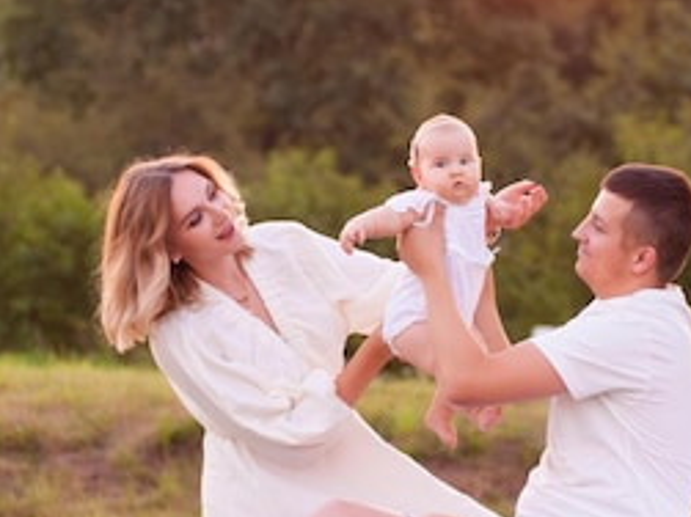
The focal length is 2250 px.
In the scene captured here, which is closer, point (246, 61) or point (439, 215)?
point (439, 215)

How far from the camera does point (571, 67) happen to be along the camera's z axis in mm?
54216

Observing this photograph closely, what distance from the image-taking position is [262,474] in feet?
24.6

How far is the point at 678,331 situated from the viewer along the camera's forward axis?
6958mm

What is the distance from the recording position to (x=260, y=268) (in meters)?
7.59

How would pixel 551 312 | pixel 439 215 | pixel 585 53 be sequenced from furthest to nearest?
pixel 585 53
pixel 551 312
pixel 439 215

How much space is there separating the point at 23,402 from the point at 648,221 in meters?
7.55

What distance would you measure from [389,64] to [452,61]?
242 cm

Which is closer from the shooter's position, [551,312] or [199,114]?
[551,312]

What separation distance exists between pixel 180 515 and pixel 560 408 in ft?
17.4

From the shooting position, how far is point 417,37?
4278 cm

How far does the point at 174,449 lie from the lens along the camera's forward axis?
1319 cm

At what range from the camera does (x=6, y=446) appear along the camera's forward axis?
43.0ft

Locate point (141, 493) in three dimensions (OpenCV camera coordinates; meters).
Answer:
(-1.13, 1.31, 12.67)

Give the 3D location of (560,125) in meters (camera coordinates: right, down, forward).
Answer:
(4.04, -2.51, 42.27)

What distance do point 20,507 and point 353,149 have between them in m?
29.1

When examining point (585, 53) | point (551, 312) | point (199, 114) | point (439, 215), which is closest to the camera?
point (439, 215)

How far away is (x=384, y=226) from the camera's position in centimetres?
668

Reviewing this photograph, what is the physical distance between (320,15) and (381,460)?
34737 mm

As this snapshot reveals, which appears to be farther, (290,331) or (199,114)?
(199,114)

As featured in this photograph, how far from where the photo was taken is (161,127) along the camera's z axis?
136ft

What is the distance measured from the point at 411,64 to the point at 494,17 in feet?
10.6

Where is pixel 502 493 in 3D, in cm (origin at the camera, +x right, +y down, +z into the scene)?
(91, 136, 1303)
